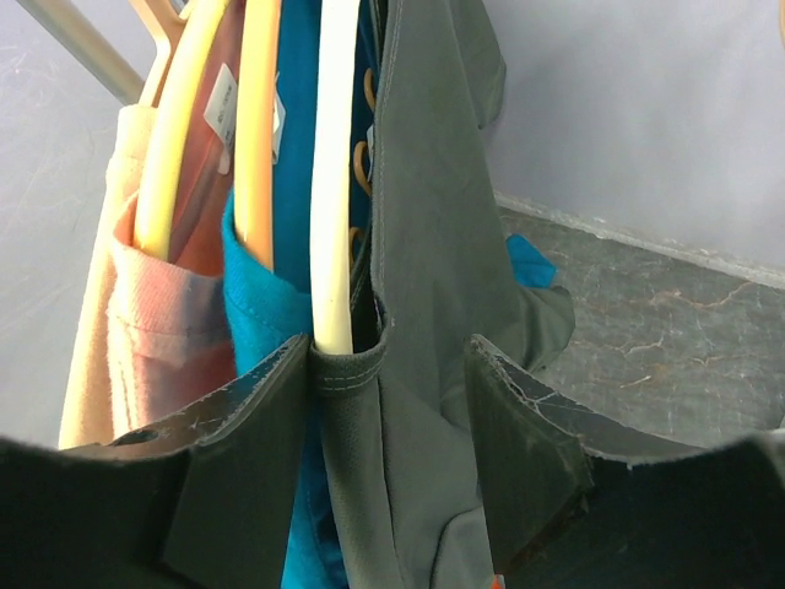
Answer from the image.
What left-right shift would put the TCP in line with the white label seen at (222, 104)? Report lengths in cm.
left: 5.9
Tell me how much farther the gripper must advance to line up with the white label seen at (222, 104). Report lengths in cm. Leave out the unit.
8.1
